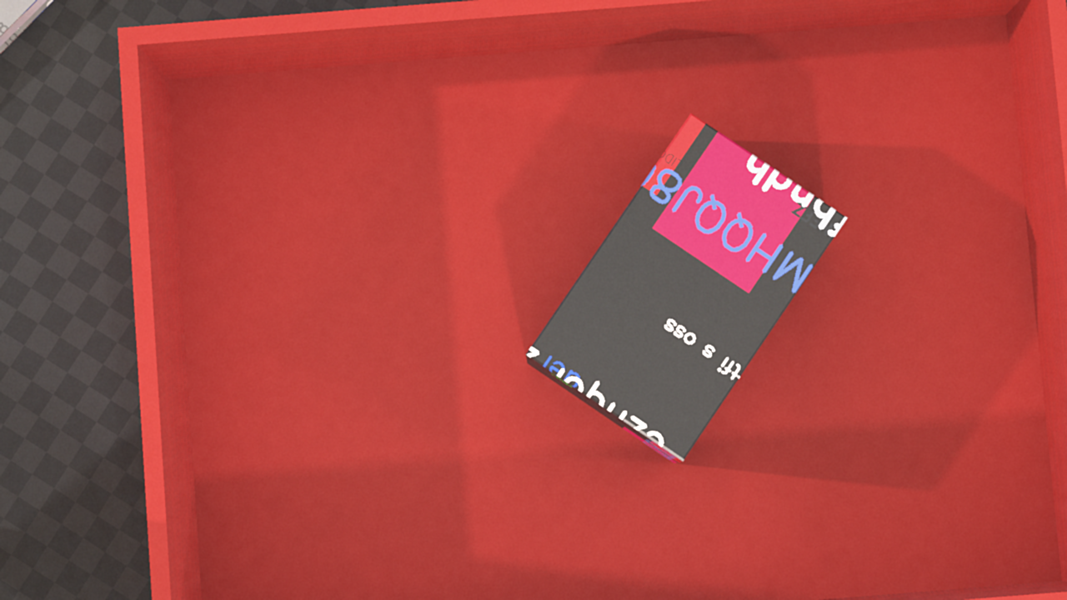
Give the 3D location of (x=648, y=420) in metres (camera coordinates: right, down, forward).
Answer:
(0.046, 0.048, 0.837)

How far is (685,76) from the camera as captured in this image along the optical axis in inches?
35.93

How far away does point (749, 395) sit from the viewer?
90.0 cm

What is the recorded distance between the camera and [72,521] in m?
0.900

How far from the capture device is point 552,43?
901mm

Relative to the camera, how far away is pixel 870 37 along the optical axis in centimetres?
91.4

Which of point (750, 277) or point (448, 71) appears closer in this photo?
point (750, 277)

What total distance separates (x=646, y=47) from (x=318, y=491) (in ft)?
0.783

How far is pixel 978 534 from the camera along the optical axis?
89.4 centimetres

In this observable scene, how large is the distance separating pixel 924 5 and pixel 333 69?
0.255 meters

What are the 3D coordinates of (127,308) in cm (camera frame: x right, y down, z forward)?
(-17.5, 0.4, 90.8)

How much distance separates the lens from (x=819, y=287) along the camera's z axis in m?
0.904

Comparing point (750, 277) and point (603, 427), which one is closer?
point (750, 277)

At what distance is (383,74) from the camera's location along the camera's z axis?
91.4 centimetres

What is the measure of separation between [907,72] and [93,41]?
13.99 inches

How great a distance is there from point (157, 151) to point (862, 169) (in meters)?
0.301
